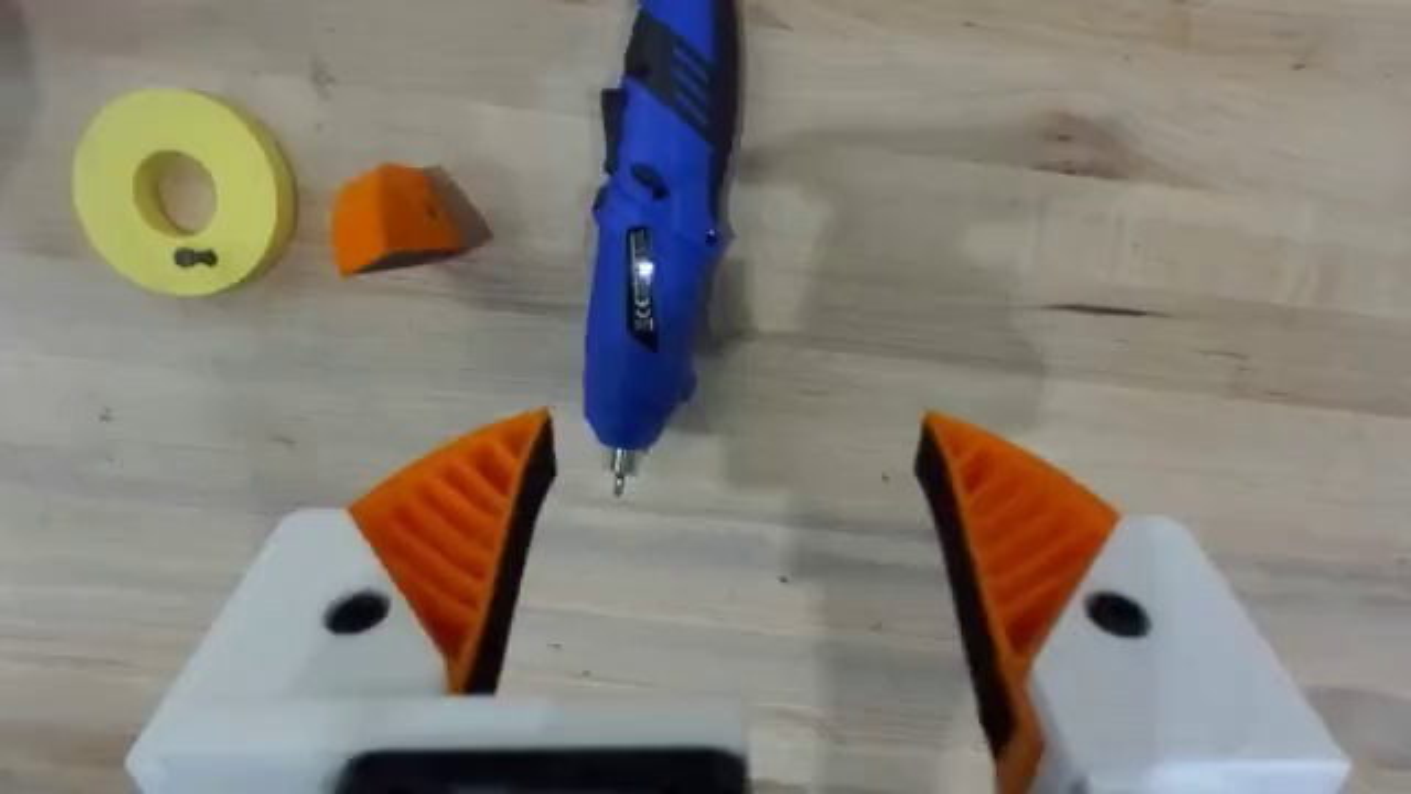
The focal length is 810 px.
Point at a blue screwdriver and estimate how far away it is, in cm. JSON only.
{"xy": [673, 100], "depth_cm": 32.0}
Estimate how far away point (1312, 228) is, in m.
0.36
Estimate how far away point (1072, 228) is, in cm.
36.5
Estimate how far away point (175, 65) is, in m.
0.35
